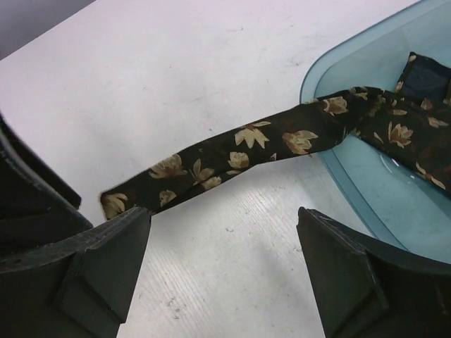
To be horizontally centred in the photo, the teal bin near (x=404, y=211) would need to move left.
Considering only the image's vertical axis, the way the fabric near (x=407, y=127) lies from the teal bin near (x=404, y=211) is up.
